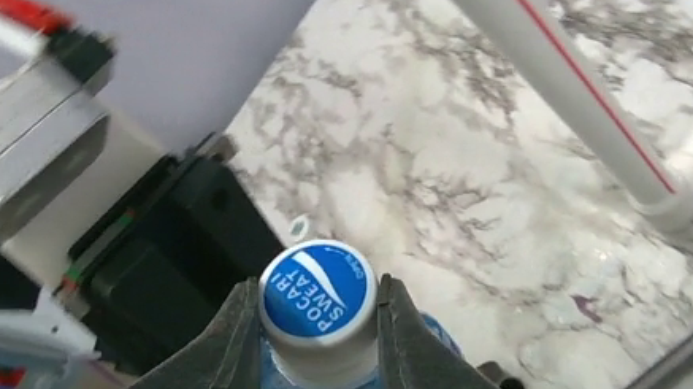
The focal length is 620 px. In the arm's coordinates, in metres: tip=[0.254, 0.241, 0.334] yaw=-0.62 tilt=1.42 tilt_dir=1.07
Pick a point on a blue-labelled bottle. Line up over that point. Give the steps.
Blue-labelled bottle: pixel (319, 288)
Spot straight below the gripper: (329, 294)
Error right in the picture ≈ 0.008 m
Error up in the picture ≈ -0.005 m
Picture right, in the arm's axes = (cos(yaw), sin(yaw)) = (cos(-0.62), sin(-0.62)) = (0.814, -0.581)
Picture up, in the arm's axes = (-sin(yaw), cos(yaw)) = (0.581, 0.814)
Move = error right · picture right + error up · picture up = 0.008 · (0.814, -0.581) + (-0.005) · (0.581, 0.814) = (0.004, -0.009) m
Target = tip + move = (0.254, 0.241) + (0.004, -0.009) = (0.258, 0.232) m
Distance to move = √(0.004² + (-0.009)²) = 0.010 m
Already lined up (within 0.02 m)? 0.010 < 0.02, so yes
